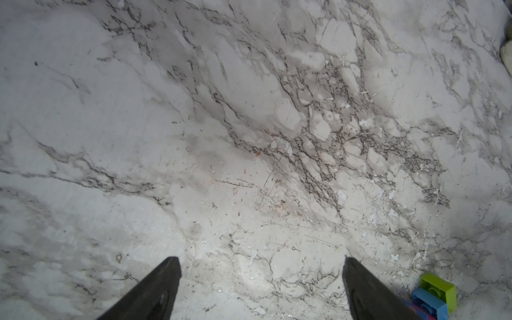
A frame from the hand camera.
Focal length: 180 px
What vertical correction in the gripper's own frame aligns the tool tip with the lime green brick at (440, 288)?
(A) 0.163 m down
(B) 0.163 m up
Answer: A
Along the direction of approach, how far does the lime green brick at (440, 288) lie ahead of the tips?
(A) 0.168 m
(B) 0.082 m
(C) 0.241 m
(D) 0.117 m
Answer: B
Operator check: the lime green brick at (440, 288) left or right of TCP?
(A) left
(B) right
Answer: B
